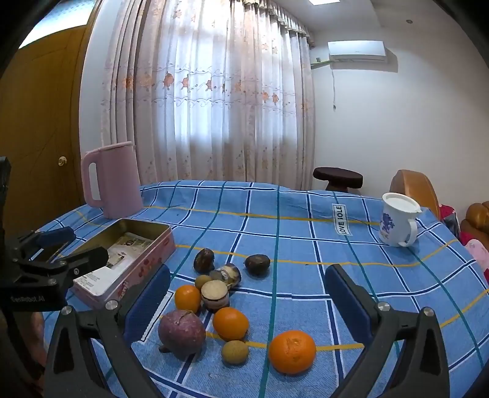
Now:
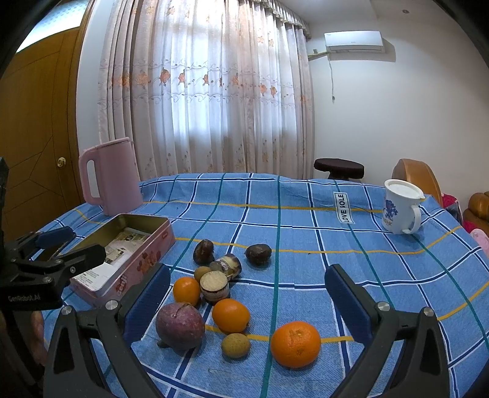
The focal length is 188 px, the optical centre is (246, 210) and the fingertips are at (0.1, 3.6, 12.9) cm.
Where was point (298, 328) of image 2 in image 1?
[294, 337]
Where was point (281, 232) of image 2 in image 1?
[279, 243]
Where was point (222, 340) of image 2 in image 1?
[222, 347]
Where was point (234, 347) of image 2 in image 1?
[234, 353]
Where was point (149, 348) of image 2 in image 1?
[150, 353]
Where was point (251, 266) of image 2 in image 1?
[250, 275]
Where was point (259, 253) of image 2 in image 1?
[258, 264]
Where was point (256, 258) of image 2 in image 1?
[255, 268]
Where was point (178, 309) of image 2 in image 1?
[181, 317]
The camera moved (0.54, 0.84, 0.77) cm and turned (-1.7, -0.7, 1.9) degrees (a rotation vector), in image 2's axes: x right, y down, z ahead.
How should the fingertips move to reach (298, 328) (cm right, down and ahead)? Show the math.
In image 1: (294, 337)
Lens distortion: too large to triangulate
Estimated depth: about 14.0 cm
Right of the camera: about 4.6 cm
Down from the camera: about 10.6 cm
From the fingertips = (right, down, depth) - fingertips = (4.6, 10.6, 14.0) - (0.1, 3.6, 12.9) = (4.5, 7.0, 1.1) cm
Between the fingers? no
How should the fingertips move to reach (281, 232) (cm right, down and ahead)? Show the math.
In image 1: (279, 243)
Lens distortion: small
Without the rotation = (279, 243) rotated by (1.7, 0.7, -1.9) degrees = (282, 236)
Parallax in y = 236 - 232 = 4 px, too small to triangulate
Estimated depth: about 35.2 cm
Right of the camera = (x - centre x) * depth / focal length = (281 - 246) * 35.2 / 188 = 6.6 cm
Down from the camera = (y - centre y) * depth / focal length = (232 - 210) * 35.2 / 188 = 4.1 cm
From the fingertips = (right, down, depth) - fingertips = (6.6, 4.1, 35.2) - (0.1, 3.6, 12.9) = (6.5, 0.5, 22.3) cm
Between the fingers? no
